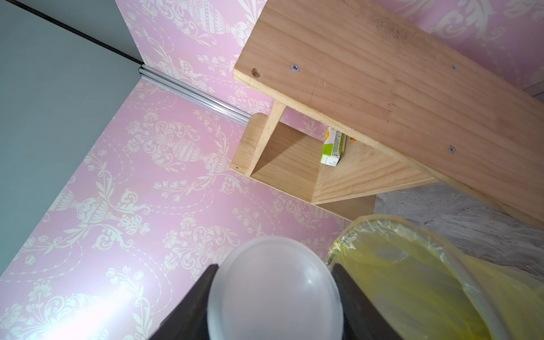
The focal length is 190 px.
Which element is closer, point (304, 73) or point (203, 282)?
point (203, 282)

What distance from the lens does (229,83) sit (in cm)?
66.2

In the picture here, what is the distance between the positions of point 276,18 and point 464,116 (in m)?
0.274

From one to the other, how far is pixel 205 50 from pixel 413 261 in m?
0.667

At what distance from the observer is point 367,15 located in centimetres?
26.0

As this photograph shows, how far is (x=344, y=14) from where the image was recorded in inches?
9.85

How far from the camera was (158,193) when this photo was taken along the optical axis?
65.4cm

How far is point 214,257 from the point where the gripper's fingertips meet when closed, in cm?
63.1

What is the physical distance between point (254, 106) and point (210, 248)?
19.83 inches

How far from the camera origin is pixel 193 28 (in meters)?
0.518

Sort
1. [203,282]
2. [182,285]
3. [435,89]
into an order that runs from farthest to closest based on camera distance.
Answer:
[182,285]
[435,89]
[203,282]

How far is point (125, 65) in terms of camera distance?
775 millimetres

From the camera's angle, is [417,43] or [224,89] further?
[224,89]

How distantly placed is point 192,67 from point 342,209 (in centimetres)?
67.2

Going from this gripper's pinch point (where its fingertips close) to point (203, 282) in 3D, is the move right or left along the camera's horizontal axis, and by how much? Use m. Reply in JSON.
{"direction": "left", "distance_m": 0.026}

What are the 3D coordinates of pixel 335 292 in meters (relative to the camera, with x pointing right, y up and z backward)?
(0.024, -0.044, -0.072)

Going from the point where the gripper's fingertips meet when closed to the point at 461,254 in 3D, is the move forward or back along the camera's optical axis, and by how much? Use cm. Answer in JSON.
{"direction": "forward", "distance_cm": 5.5}

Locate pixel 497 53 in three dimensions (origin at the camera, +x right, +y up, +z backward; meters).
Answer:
(0.406, 0.191, -0.343)

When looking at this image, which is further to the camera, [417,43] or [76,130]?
[76,130]

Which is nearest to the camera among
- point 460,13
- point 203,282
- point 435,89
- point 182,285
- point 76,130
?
point 203,282

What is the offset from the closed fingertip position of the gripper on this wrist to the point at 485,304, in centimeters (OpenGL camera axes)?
(12.9, -2.8, -2.1)

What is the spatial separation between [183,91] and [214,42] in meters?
0.286

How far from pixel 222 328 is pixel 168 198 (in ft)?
2.257

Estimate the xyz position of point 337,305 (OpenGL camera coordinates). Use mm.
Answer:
(23, -46, -68)

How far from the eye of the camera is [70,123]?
0.658 meters

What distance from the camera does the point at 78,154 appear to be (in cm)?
63.6

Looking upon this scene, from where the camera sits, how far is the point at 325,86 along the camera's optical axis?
21.5cm
